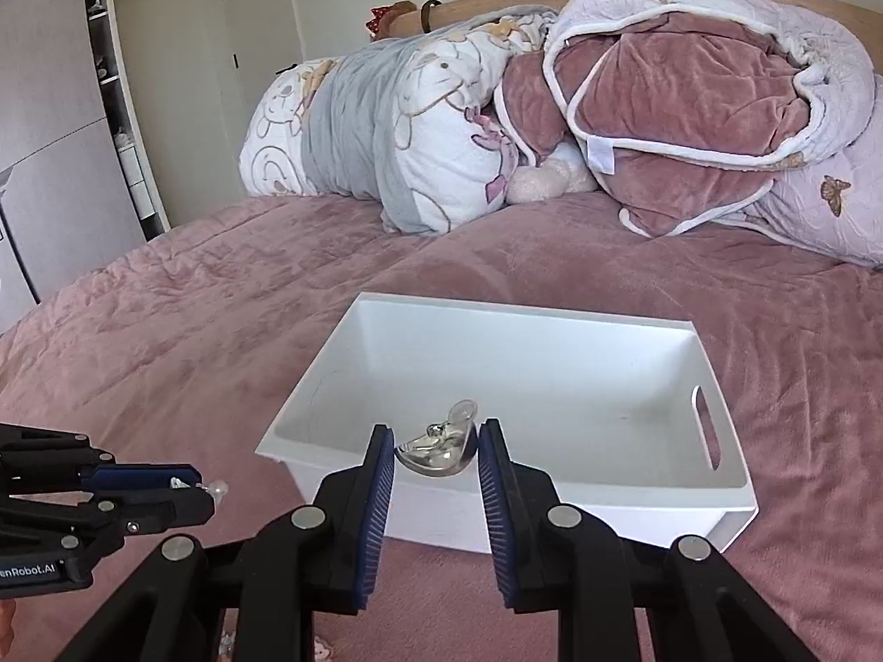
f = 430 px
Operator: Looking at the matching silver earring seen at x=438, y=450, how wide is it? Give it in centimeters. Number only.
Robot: 2.4
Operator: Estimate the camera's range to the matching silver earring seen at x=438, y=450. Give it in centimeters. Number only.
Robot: 12.5
